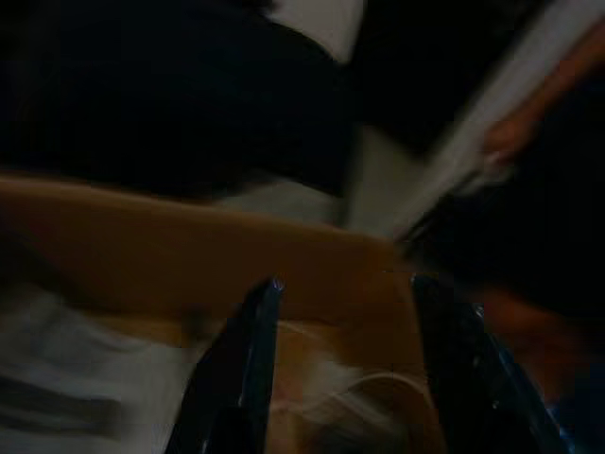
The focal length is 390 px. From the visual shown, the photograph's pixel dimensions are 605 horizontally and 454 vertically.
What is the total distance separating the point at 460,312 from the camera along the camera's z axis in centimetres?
8.6

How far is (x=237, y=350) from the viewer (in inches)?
3.03

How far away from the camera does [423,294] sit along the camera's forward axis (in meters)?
0.10

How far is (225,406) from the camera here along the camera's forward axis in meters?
0.07

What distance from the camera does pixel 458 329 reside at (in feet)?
0.27

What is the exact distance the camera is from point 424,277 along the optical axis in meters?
0.10

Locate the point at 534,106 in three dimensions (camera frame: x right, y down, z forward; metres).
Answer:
(0.496, -0.261, 0.831)

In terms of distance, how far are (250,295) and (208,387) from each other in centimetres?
2.8

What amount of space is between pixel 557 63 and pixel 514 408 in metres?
1.00

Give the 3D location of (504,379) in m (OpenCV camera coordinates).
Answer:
(0.036, 0.028, 0.069)

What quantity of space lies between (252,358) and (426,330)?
0.148ft

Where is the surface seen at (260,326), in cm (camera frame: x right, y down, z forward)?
(-1.0, 2.2, 8.4)

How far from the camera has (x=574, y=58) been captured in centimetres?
81.0

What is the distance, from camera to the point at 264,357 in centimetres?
8.0

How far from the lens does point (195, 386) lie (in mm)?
73
